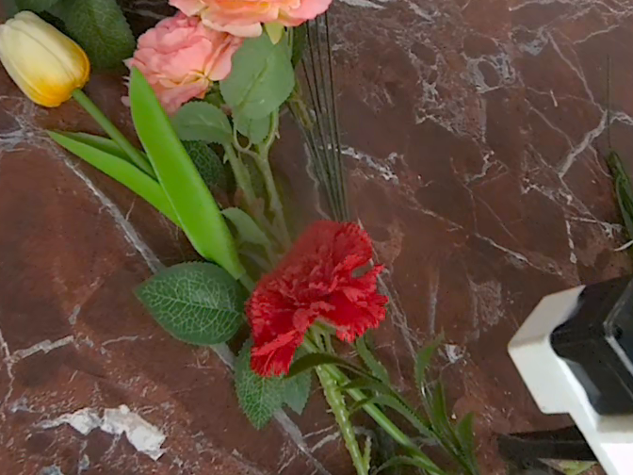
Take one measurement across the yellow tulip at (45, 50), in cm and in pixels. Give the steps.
Physical span ≈ 3.1 cm
Edges: (14, 82), (63, 33)
Span in pixels = √((63 − 14)² + (82 − 33)²) = 69 px
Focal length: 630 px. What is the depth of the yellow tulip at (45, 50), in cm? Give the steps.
Distance = focal length × physical span ÷ span in pixels = 630 × 3.1 ÷ 69 = 28.3 cm
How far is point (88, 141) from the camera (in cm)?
32.0
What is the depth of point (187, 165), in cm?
29.8
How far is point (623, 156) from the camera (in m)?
0.491
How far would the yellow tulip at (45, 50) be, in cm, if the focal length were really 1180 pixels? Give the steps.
Distance = focal length × physical span ÷ span in pixels = 1180 × 3.1 ÷ 69 = 53.0 cm
